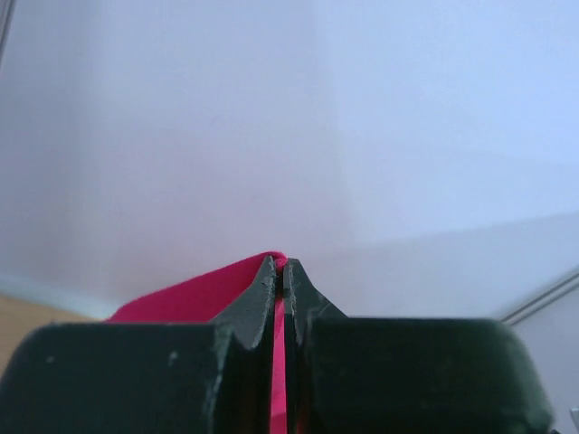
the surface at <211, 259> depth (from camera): 0.690 m
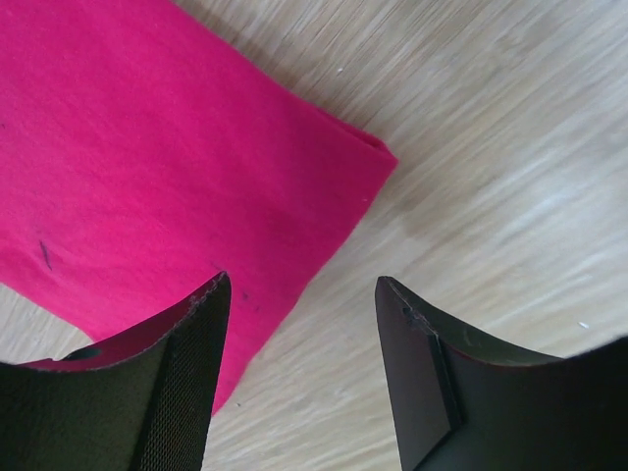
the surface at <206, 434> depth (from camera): 0.114 m
